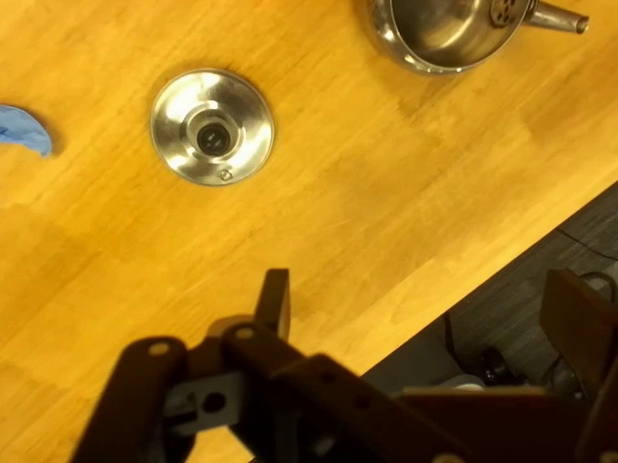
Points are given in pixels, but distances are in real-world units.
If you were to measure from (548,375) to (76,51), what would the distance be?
5.806ft

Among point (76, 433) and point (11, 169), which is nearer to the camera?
point (11, 169)

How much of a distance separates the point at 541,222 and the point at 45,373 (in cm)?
51.8

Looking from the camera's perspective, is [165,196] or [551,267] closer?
[165,196]

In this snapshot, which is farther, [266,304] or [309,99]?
[309,99]

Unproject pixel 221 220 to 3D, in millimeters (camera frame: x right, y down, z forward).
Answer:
(-77, -9, 425)

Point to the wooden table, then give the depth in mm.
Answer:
(337, 213), 437 mm

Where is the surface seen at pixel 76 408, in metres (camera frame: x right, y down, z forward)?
(-0.240, 0.184, 0.502)

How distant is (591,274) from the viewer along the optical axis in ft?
4.807

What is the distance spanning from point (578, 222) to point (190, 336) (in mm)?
1284

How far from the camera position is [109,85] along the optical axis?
0.362 metres

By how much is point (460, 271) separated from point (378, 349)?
0.413 ft

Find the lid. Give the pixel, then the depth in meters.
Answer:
(189, 123), 0.366 meters

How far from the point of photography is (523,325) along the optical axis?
1.528 m

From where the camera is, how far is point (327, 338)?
1.658 feet

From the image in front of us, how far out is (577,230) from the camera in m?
1.379

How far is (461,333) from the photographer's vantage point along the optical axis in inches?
59.39

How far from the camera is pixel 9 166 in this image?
382 mm

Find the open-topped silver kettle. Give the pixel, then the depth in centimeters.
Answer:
(440, 26), 36.5 centimeters

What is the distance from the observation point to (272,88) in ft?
1.243
